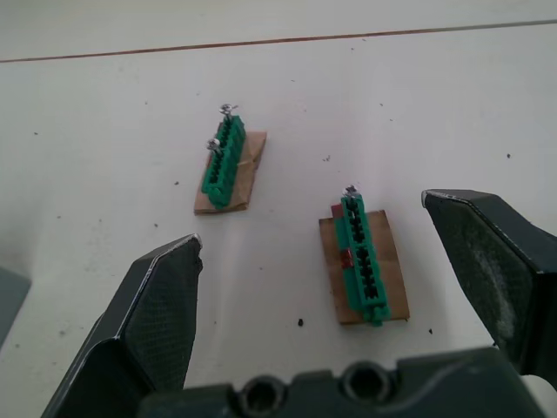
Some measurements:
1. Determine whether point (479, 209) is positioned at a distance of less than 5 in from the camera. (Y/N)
Y
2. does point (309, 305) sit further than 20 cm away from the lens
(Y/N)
N
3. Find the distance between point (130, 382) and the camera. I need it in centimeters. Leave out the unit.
6.3
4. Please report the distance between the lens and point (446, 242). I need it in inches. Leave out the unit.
3.6
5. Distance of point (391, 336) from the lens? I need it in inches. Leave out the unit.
4.1
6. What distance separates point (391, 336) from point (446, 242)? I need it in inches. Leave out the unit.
1.4
